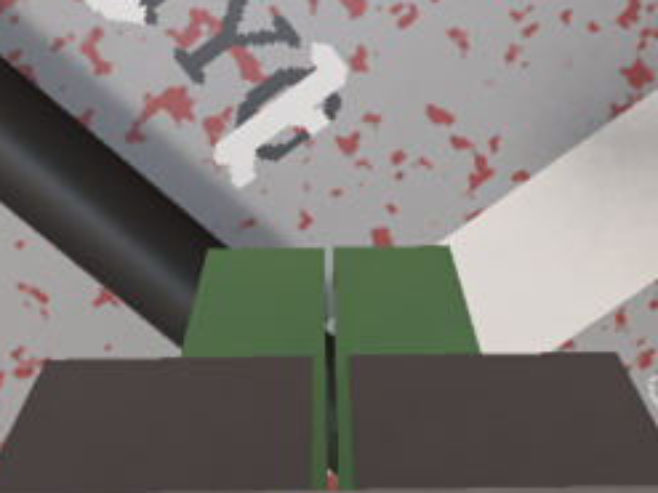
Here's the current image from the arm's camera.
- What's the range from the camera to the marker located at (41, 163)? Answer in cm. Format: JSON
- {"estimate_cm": 18.3}
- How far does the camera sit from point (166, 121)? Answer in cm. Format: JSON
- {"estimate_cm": 19.9}
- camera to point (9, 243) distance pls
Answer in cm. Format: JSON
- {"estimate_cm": 20.5}
